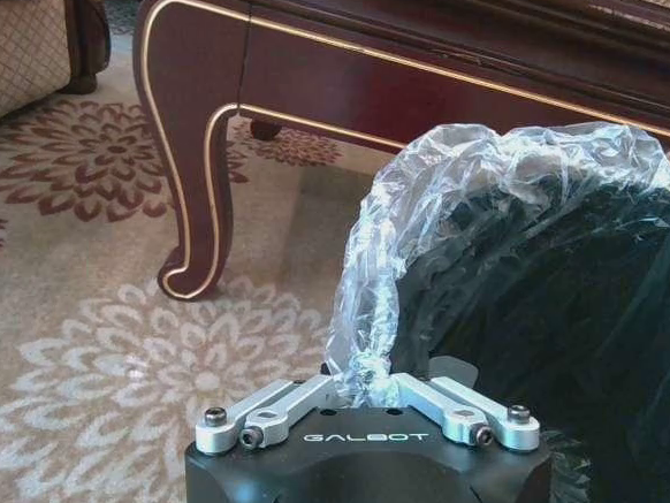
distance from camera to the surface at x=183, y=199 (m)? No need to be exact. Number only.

0.60

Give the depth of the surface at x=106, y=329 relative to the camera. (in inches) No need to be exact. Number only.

24

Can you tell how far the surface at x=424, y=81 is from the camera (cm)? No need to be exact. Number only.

50

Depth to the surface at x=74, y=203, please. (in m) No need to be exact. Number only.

0.83

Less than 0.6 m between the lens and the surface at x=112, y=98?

No.

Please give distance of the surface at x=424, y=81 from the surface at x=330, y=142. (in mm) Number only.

912

